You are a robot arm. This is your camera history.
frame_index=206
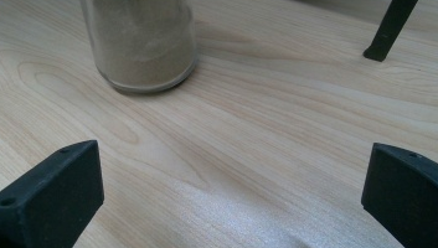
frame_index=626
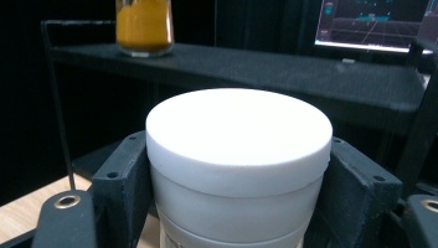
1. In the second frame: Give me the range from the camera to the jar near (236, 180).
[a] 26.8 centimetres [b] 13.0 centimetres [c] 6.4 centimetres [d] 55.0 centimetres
[c]
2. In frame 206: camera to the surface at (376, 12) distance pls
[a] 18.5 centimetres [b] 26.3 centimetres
[b]
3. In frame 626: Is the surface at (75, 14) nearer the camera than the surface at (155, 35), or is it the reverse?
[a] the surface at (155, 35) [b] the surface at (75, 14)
[a]
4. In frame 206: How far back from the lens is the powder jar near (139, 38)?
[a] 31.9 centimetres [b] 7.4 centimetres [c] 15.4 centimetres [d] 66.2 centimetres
[c]
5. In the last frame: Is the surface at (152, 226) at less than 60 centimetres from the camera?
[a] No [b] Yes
[b]
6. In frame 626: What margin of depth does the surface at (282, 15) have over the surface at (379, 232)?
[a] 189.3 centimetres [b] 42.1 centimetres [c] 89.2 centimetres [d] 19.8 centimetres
[a]
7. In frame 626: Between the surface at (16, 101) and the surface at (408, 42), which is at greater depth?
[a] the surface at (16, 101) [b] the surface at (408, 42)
[b]
